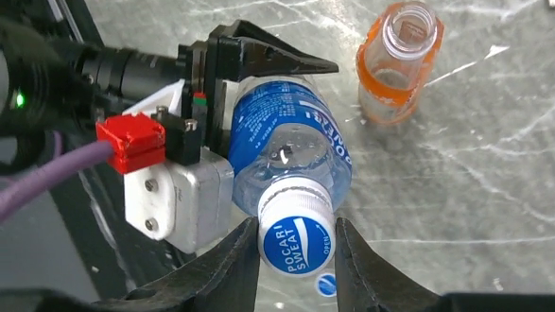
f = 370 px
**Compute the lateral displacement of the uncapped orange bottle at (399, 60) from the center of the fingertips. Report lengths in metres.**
Right by 0.058 m

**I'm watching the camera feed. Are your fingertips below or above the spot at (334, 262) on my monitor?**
Above

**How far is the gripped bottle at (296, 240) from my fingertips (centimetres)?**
1.3 cm

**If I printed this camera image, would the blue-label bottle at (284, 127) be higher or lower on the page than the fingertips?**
Higher

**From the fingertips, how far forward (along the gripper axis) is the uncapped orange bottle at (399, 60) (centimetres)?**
11.7 cm

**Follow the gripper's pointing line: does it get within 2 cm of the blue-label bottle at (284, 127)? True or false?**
True

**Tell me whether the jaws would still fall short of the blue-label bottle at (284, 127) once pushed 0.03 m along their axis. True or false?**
True

